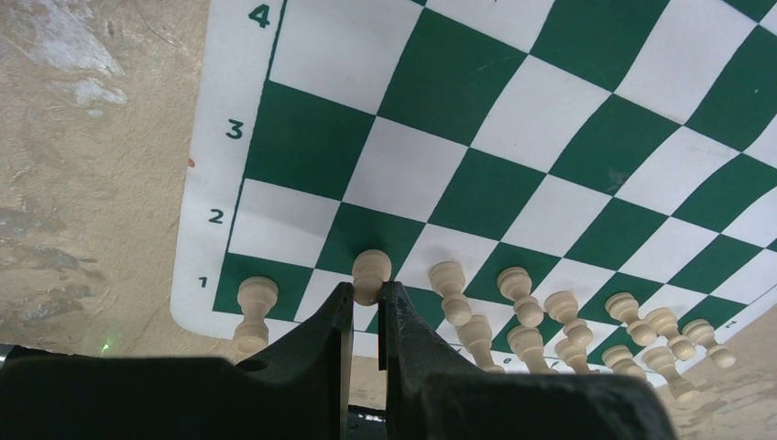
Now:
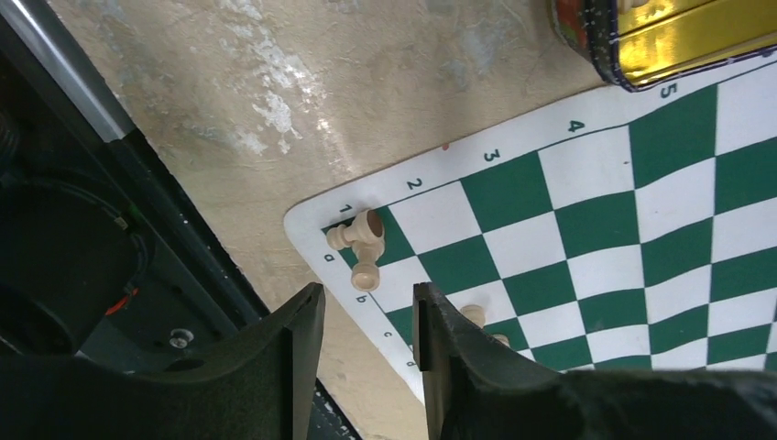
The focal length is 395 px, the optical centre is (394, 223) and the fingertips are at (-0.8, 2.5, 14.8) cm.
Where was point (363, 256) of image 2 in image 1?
[254, 312]
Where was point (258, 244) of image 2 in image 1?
[195, 353]
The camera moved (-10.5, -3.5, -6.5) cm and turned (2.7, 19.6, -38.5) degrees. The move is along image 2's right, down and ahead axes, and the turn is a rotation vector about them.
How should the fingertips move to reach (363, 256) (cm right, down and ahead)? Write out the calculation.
Same point in image 1: (254, 312)
Lens distortion: small
Corrected for the turn = (254, 312) rotated by (-2.7, -19.6, 38.5) degrees = (41, 169)
Disparity in x = 41 - 363 = -322 px
Pixels from centre = 41 - 394 = -353 px
Depth = (focal length * move right - pixels from centre * move ahead) / disparity = (395 * (-10.5) - (-353) * (-6.5)) / (-322) = (-4147.5 - 2294.5) / (-322) = -6442 / (-322) = 20.0 cm
Right of the camera = (x - centre x) * depth / focal length = (363 - 394) * 20.0 / 395 = -1.6 cm
Down from the camera = (y - centre y) * depth / focal length = (256 - 223) * 20.0 / 395 = 1.7 cm
Offset = (right, down, depth) - fingertips = (-1.6, 1.7, 20.0) - (-0.8, 2.5, 14.8) = (-0.8, -0.8, 5.2) cm
Between the fingers? no
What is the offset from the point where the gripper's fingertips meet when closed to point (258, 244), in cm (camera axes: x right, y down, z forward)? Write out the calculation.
Same point in image 1: (195, 353)
Lens distortion: small
Corrected for the turn = (195, 353) rotated by (-2.7, -19.6, 38.5) degrees = (-79, 159)
Disparity in x = -79 - 258 = -337 px
Pixels from centre = -79 - 394 = -473 px
Depth = (focal length * move right - pixels from centre * move ahead) / disparity = (395 * (-10.5) - (-473) * (-6.5)) / (-337) = (-4147.5 - 3074.5) / (-337) = -7222 / (-337) = 21.4 cm
Right of the camera = (x - centre x) * depth / focal length = (258 - 394) * 21.4 / 395 = -7.4 cm
Down from the camera = (y - centre y) * depth / focal length = (244 - 223) * 21.4 / 395 = 1.1 cm
Offset = (right, down, depth) - fingertips = (-7.4, 1.1, 21.4) - (-0.8, 2.5, 14.8) = (-6.6, -1.4, 6.6) cm
Between the fingers? no
